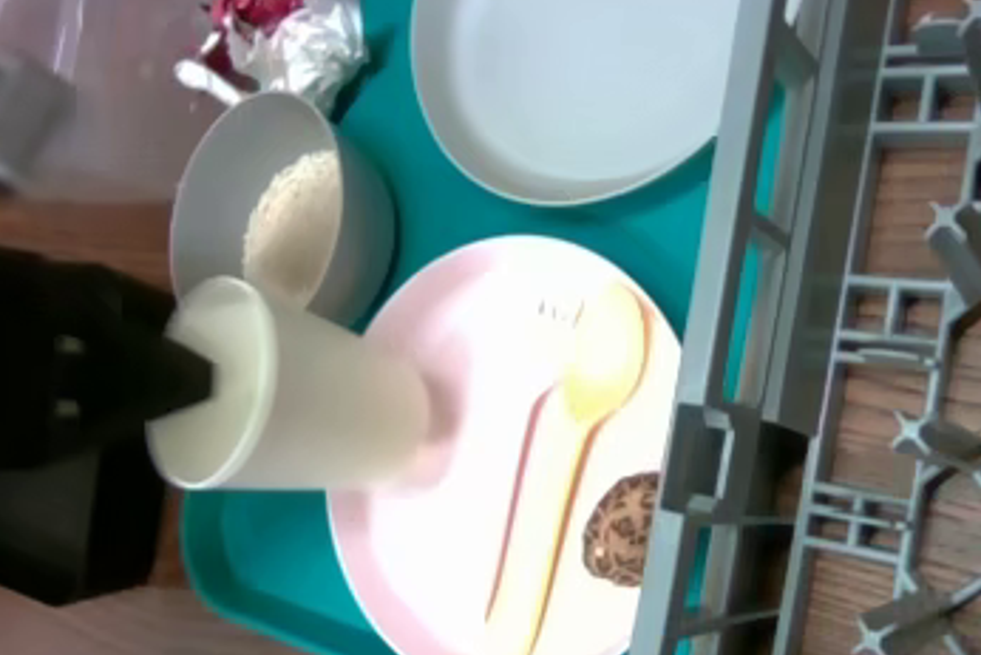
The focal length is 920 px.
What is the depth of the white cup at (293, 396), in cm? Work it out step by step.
Physical size ≈ 6.4 cm
Edge pixels: (276, 488), (309, 315)
Apparent size = √((309 - 276)² + (488 - 315)²) = 176 px
Depth = focal length × physical size / apparent size = 920 × 6.4 / 176 = 33.5 cm
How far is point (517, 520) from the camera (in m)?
0.387
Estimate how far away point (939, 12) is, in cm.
31.0
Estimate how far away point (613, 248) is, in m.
0.375
